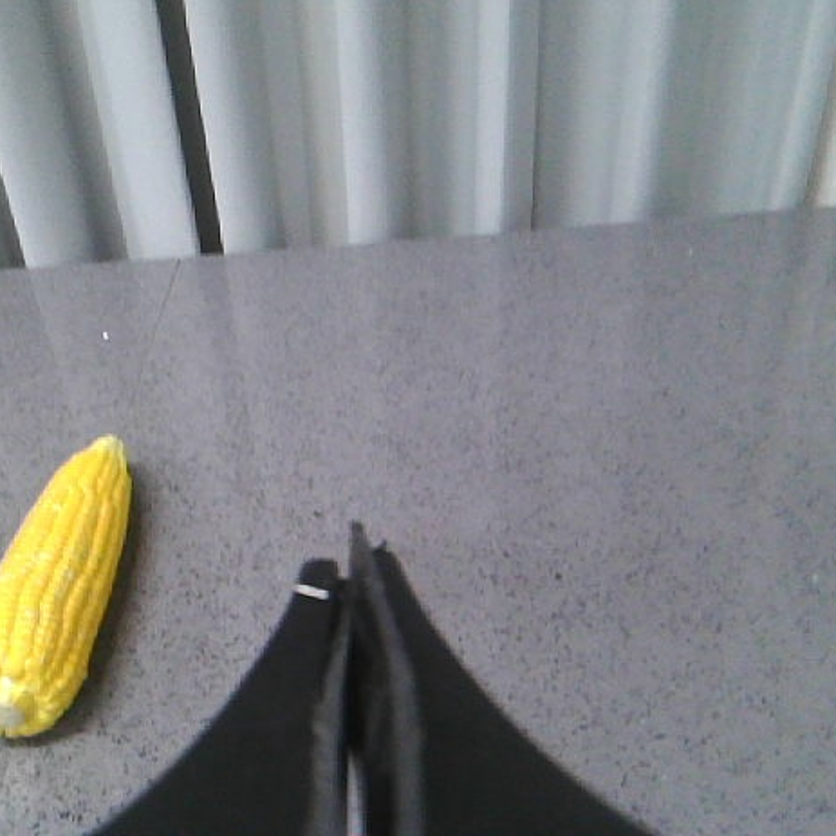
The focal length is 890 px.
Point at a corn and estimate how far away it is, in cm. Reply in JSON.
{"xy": [24, 654], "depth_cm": 34.6}
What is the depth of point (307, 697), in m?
0.080
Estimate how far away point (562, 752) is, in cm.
34.3
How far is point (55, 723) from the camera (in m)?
0.371
